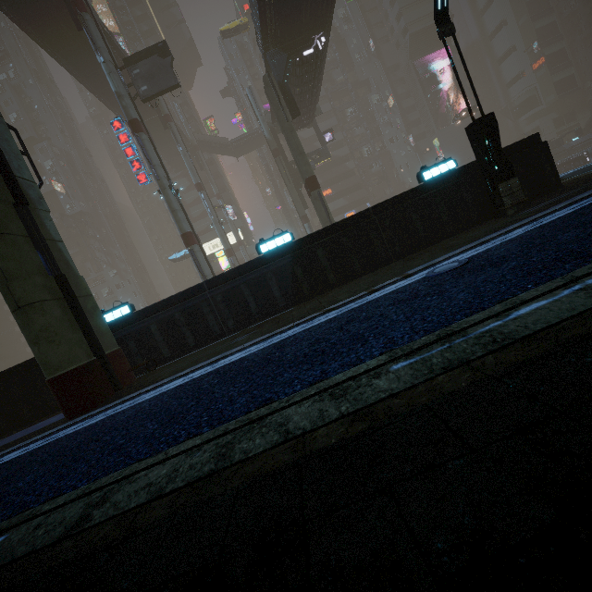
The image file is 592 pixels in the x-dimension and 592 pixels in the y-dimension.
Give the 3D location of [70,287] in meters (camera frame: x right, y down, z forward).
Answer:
(-6.11, -0.24, 8.02)

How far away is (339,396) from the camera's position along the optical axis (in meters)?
2.46

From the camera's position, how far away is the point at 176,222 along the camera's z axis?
2250cm

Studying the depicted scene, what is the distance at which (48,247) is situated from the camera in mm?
7906

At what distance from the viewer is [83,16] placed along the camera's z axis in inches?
834

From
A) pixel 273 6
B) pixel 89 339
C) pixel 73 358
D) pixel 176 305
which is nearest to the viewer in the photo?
pixel 73 358

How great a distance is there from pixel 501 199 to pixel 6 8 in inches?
1493

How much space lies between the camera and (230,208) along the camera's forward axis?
61406mm

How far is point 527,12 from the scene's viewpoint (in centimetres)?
6431

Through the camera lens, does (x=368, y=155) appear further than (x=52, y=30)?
Yes

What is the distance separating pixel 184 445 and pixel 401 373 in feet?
7.04

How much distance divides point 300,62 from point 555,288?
27662 millimetres

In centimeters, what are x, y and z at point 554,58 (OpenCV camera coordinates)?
(5726, -5255, 6556)

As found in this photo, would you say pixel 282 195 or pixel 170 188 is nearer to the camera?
pixel 170 188

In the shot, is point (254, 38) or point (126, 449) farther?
point (254, 38)

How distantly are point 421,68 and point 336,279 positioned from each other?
90.3 meters

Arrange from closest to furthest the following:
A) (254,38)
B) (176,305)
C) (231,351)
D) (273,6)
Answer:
(231,351) → (176,305) → (273,6) → (254,38)

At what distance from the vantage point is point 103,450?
377cm

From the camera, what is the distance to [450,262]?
19.4ft

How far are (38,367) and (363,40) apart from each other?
77.6 metres

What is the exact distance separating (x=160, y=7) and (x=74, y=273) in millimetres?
82715

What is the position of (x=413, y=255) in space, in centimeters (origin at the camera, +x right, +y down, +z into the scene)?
(374, -127, 938)

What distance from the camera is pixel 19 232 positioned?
7414 mm
